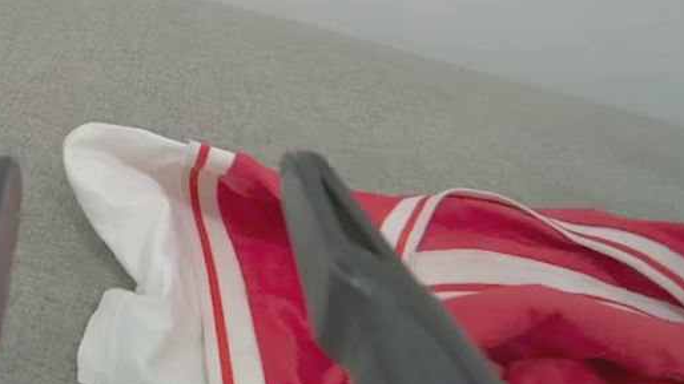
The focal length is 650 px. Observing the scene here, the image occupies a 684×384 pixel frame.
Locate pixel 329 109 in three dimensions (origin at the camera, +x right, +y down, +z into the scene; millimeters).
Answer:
(-8, -48, 391)

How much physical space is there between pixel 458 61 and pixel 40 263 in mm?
560

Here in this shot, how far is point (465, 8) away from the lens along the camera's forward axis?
0.68 metres

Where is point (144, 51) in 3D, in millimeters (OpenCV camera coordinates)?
(-118, -86, 380)

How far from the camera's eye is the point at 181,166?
24.7cm

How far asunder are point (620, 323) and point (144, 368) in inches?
5.93

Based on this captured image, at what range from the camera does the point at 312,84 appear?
1.345 feet

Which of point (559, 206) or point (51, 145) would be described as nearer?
point (51, 145)

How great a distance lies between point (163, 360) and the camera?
0.21 metres

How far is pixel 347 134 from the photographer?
1.232 ft

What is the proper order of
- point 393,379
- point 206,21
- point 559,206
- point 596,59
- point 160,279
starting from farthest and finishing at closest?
point 596,59 > point 206,21 > point 559,206 > point 160,279 > point 393,379

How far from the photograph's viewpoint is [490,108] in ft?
1.54

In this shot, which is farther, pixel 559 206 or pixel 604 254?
pixel 559 206

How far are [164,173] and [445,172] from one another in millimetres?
177

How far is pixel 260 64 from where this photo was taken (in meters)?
0.41

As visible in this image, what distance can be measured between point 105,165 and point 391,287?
18.9 cm

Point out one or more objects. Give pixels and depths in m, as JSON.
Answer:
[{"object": "garment", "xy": [638, 359], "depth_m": 0.237}]

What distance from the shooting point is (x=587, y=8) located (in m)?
0.69
